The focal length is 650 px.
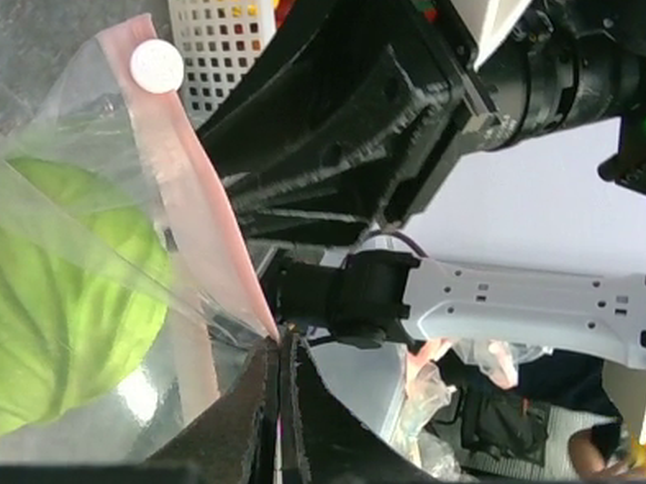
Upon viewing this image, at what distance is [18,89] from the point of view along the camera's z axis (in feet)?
1.154

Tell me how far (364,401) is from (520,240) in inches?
12.78

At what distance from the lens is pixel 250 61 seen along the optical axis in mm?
416

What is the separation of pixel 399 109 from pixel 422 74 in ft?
0.039

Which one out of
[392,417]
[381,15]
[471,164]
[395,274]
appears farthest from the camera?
[392,417]

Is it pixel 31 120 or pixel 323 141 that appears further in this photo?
pixel 31 120

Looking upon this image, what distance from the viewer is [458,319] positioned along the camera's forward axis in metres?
0.551

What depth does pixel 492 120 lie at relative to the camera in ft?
0.695

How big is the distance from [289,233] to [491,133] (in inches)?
3.48

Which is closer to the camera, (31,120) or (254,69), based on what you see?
(254,69)

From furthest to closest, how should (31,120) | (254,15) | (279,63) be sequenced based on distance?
(254,15)
(31,120)
(279,63)

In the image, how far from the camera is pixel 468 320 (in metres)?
0.548

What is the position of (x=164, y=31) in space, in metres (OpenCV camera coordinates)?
(-0.114, -0.151, 0.462)

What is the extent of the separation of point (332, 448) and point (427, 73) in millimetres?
140

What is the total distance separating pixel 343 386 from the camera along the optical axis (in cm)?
87.4

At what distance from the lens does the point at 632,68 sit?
9.82 inches

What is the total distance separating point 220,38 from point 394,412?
0.826m

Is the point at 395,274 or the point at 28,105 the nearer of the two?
the point at 28,105

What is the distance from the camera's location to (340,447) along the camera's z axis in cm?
8.4

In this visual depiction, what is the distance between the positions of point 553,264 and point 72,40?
73.4cm

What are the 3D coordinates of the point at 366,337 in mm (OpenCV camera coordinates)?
(39, 87, 587)

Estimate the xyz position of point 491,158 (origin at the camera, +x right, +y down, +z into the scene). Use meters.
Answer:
(0.217, -0.108, 0.853)

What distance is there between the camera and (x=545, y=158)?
824mm
